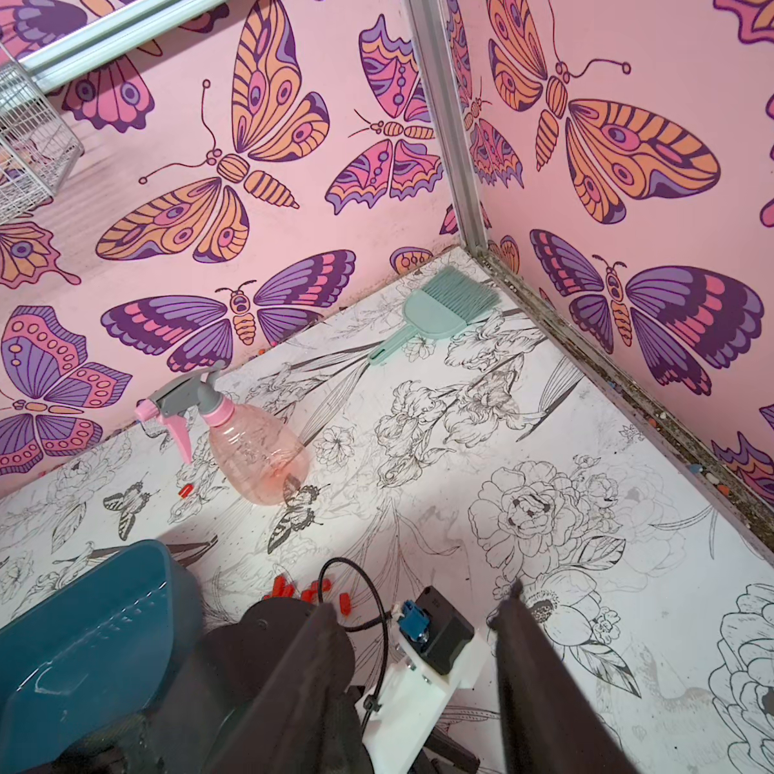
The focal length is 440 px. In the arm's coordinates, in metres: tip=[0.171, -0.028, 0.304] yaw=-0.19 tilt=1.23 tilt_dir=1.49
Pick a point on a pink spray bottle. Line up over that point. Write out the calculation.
Pink spray bottle: pixel (263, 458)
Spot straight below the gripper: (555, 759)
Offset right in the picture ≈ -0.249 m
Offset up in the picture ≈ 0.232 m
Picture right, in the arm's axes = (cos(yaw), sin(yaw)) = (cos(-0.19), sin(-0.19)) = (0.982, -0.189)
Picture up, in the arm's axes = (-sin(yaw), cos(yaw)) = (0.189, 0.982)
Move = offset right · picture right + offset up · picture up = -0.249 · (0.982, -0.189) + 0.232 · (0.189, 0.982) = (-0.201, 0.275) m
Goal = tip + move = (0.171, -0.028) + (-0.201, 0.275) = (-0.030, 0.247) m
Length of the move = √((-0.201)² + 0.275²) = 0.341 m
Lined up before moving (within 0.02 m)? 0.341 ≥ 0.02, so no
